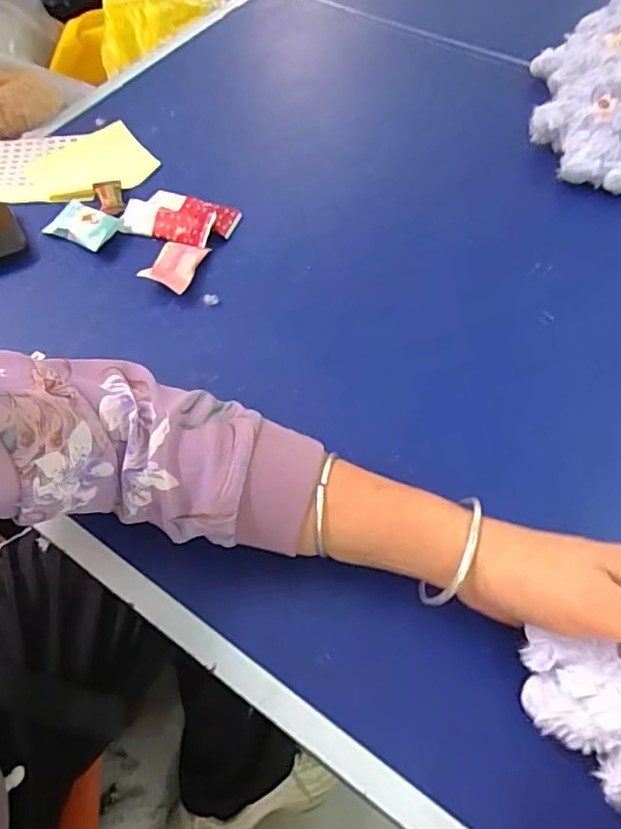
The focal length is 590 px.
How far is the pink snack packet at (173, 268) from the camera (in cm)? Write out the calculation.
Endpoints: (204, 248), (176, 295)
Physical span ≈ 4.9 cm
Span in pixels = sqrt((204 - 176)^2 + (295 - 248)^2) = 55 px
Distance from the camera = focal length * physical span / span in pixels = 590 * 4.9 / 55 = 52.6 cm
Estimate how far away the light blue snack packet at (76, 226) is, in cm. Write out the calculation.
Endpoints: (42, 232), (120, 221)
Physical span ≈ 7.4 cm
Span in pixels = sqrt((120 - 42)^2 + (232 - 221)^2) = 79 px
Distance from the camera = focal length * physical span / span in pixels = 590 * 7.4 / 79 = 55.3 cm
